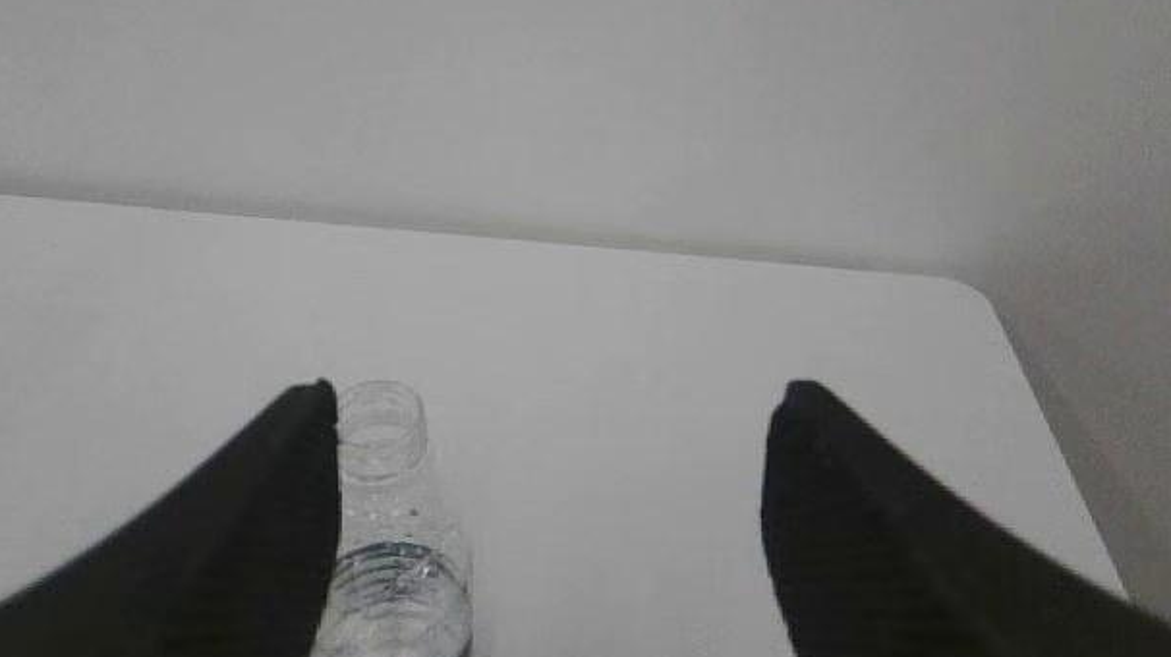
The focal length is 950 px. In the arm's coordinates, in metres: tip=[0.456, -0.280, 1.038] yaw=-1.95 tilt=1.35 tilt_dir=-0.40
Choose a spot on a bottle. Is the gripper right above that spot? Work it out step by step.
Bottle: pixel (389, 590)
Spot straight below the gripper: below the image
Offset right in the image ~ -0.029 m
Offset up in the image ~ 0.087 m
Image right, in the arm's axes = (cos(yaw), sin(yaw)) = (cos(-1.95), sin(-1.95)) = (-0.370, -0.929)
Image up, in the arm's axes = (-sin(yaw), cos(yaw)) = (0.929, -0.370)
Move = offset right * image right + offset up * image up = -0.029 * (-0.370, -0.929) + 0.087 * (0.929, -0.370) = (0.092, -0.005) m
New position = tip + move = (0.456, -0.280) + (0.092, -0.005) = (0.548, -0.285) m
Distance to move = sqrt(0.092**2 + (-0.005)**2) = 0.092 m
Lined up (within 0.02 m)? 0.092 >= 0.02, so no
